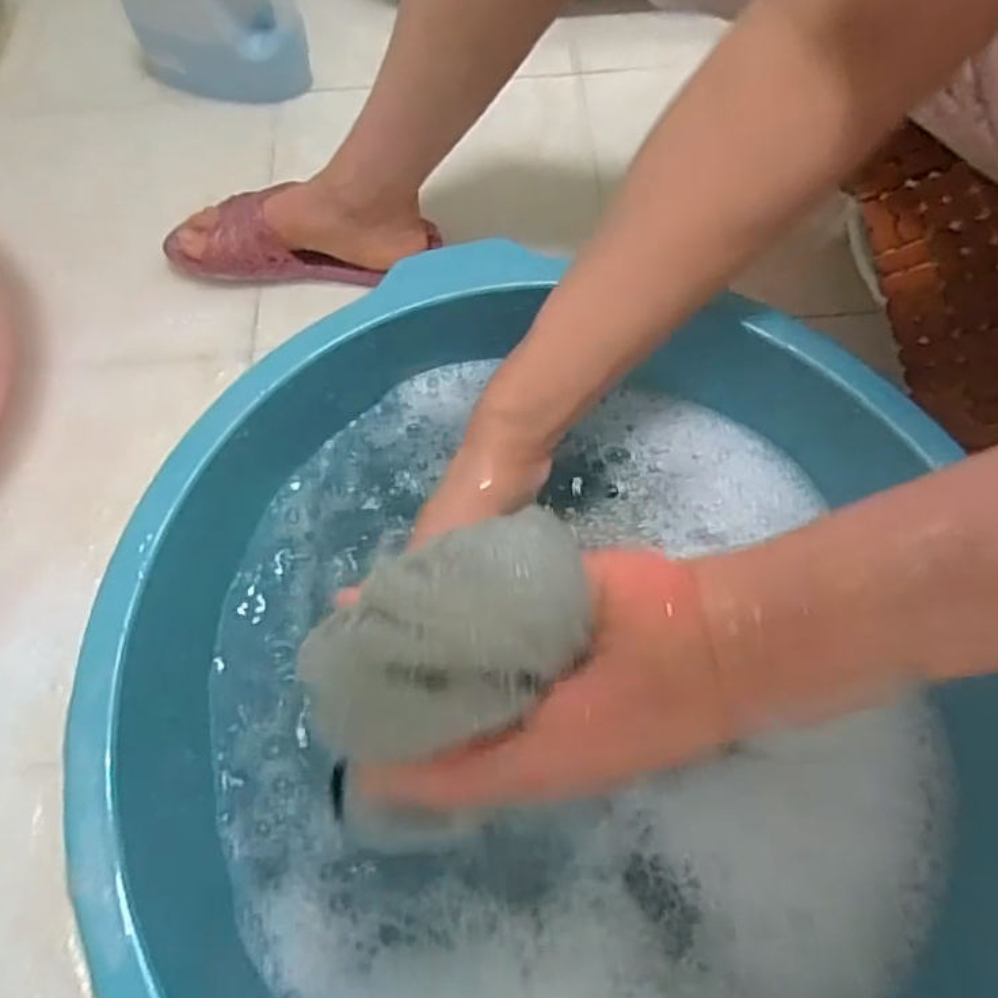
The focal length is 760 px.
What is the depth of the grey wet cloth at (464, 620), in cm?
22.8
